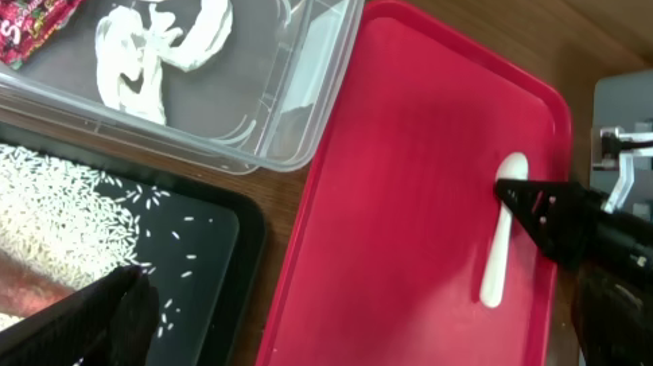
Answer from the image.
fingers -> the red plastic tray at (x=380, y=314): lateral, vertical, depth? Answer in centimeters. Answer in a sentence.
My fingers reach the red plastic tray at (x=380, y=314) once I move 1.5cm to the right, 23.3cm down and 20.0cm forward.
Is the spoon at (x=514, y=166) less than 100cm away from the gripper tips or not? Write 1 for yes and 0 for no.
1
the red wrapper at (x=15, y=3) less than 20cm from the end effector fingertips
Write 1 for yes and 0 for no.
0
